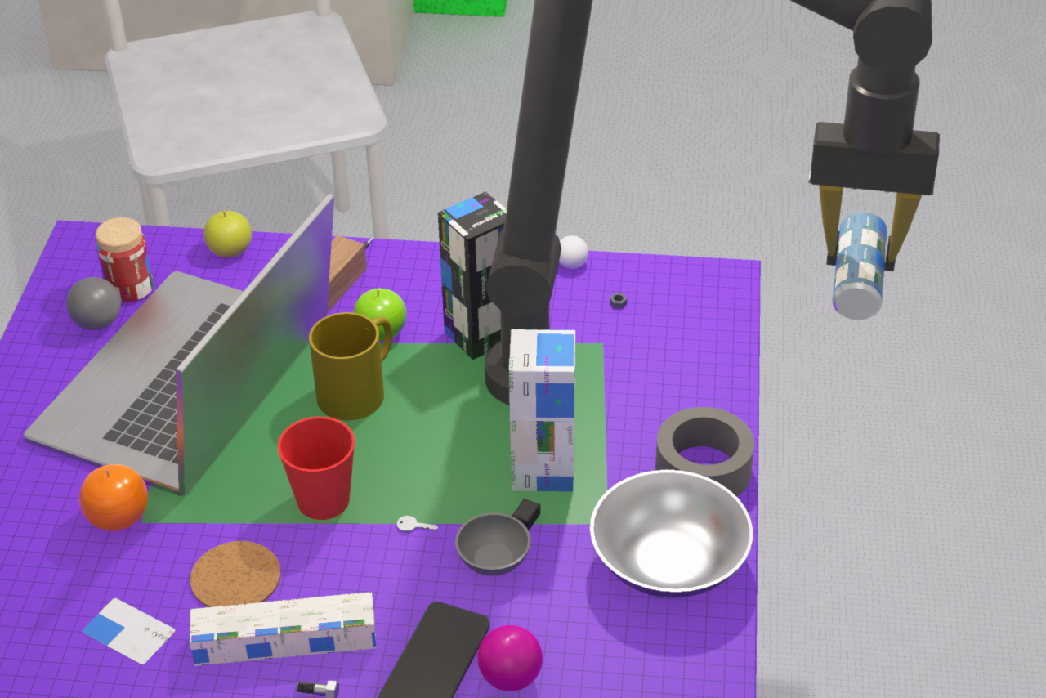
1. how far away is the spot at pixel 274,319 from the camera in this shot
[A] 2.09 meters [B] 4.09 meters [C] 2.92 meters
A
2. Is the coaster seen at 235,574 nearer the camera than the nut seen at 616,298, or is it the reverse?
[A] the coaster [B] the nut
A
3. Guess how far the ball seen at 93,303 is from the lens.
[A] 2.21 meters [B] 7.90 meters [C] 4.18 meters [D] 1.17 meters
A
